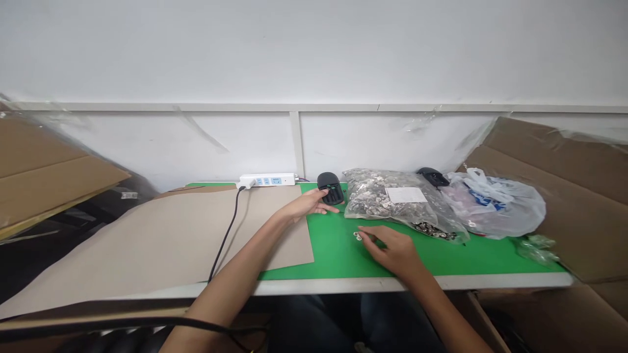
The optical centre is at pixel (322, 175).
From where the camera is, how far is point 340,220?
42.3cm

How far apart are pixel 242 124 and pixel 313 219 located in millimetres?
407

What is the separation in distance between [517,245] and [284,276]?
56.3 cm

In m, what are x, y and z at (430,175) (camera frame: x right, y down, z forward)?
(0.375, -0.001, 0.535)

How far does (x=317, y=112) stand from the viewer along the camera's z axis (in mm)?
421

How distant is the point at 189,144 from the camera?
1.636 feet

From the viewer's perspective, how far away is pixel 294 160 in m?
0.528

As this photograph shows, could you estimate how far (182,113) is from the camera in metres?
0.413

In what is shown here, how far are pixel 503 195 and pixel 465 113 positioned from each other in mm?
321

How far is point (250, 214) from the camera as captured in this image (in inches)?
17.74

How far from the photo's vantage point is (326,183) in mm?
410

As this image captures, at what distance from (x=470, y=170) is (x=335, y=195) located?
0.455 metres

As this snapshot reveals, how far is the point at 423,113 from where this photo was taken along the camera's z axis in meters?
0.428

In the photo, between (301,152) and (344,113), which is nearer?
(344,113)

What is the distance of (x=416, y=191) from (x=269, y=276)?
1.428 ft

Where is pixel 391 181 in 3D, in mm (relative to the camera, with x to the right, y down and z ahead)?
(208, 21, 470)

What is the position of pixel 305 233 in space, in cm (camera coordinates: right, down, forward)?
(-4.4, 19.5, 39.0)

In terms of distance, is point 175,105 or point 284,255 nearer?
point 284,255

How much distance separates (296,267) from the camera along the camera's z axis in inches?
12.80

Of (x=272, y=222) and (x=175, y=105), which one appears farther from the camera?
(x=175, y=105)

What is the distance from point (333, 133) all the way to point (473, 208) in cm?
46.4
